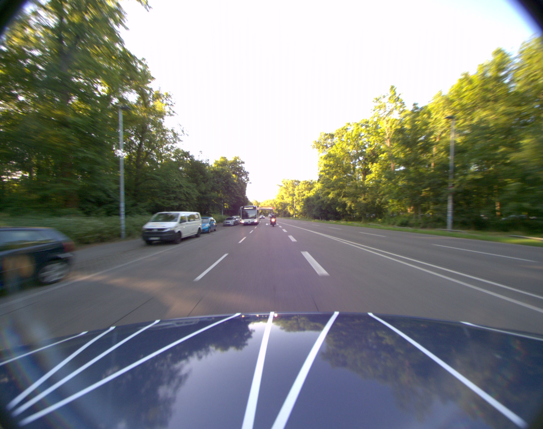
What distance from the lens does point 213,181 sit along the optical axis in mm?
29701

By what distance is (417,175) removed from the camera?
1802 cm

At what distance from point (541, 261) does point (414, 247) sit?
3.30 meters

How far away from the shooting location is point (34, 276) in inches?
170

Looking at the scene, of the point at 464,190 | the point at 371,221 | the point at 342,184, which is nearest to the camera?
the point at 464,190

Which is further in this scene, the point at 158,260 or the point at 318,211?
the point at 318,211

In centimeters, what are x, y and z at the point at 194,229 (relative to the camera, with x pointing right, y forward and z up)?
(-557, 1358, -93)

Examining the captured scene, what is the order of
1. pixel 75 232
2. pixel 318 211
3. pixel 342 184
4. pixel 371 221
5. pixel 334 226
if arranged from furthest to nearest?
1. pixel 318 211
2. pixel 342 184
3. pixel 371 221
4. pixel 334 226
5. pixel 75 232

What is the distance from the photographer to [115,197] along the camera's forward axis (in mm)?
15060

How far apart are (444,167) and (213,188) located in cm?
2756

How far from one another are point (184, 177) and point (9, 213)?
1533cm

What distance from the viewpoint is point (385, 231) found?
51.2 ft

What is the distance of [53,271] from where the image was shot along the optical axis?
4.74 m

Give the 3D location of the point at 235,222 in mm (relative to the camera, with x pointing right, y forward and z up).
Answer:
(-5783, 29993, -994)

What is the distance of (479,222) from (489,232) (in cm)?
85

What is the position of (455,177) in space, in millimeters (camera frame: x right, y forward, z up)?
(14619, 15226, 3111)

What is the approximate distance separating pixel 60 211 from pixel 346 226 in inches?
957

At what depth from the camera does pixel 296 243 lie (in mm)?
10811

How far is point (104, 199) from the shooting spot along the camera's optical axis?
15.0 meters

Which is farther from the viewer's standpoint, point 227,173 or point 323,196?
point 323,196

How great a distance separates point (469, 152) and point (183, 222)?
21.1 m

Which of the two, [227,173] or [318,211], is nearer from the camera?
[227,173]

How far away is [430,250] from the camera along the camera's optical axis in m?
7.87
